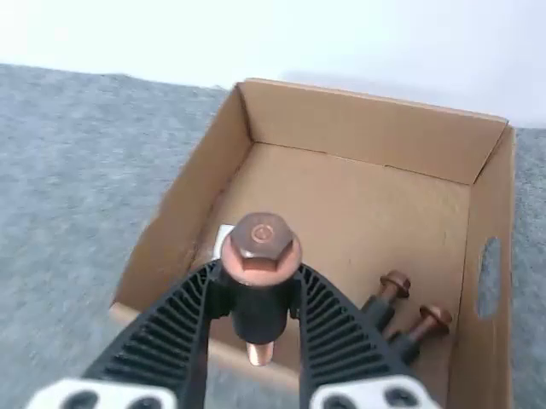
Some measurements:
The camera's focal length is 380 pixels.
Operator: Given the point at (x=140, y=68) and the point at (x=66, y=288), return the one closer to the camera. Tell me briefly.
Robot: the point at (x=66, y=288)
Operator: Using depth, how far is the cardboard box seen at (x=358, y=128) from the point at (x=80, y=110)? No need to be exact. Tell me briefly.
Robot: My estimate is 11 inches.
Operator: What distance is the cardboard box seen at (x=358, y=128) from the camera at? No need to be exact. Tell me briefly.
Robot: It's 12 inches away.
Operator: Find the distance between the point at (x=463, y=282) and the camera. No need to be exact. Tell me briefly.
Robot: 10 inches or so.
